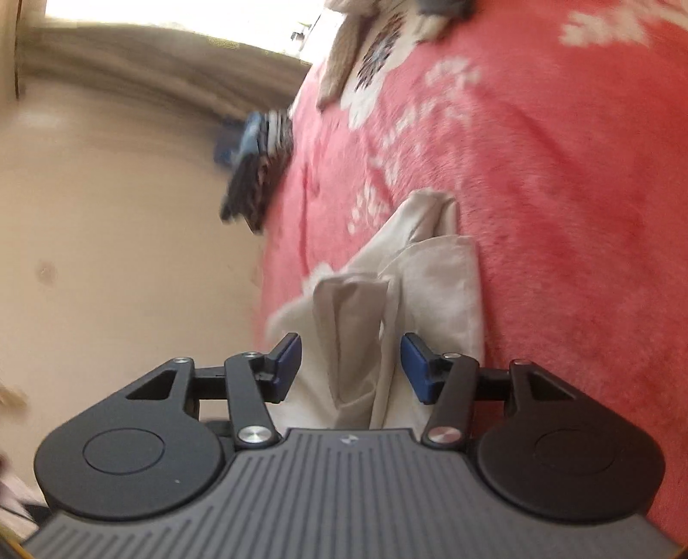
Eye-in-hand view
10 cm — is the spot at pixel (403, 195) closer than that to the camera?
No
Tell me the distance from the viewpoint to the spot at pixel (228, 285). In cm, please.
About 139.8 cm
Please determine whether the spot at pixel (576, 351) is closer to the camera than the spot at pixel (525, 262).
Yes
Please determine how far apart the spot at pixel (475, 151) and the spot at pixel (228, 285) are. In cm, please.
About 138.2 cm
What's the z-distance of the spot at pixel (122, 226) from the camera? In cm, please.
About 121.4 cm
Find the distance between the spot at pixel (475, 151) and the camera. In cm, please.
About 17.4 cm
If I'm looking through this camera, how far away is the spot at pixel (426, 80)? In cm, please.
About 25.1 cm
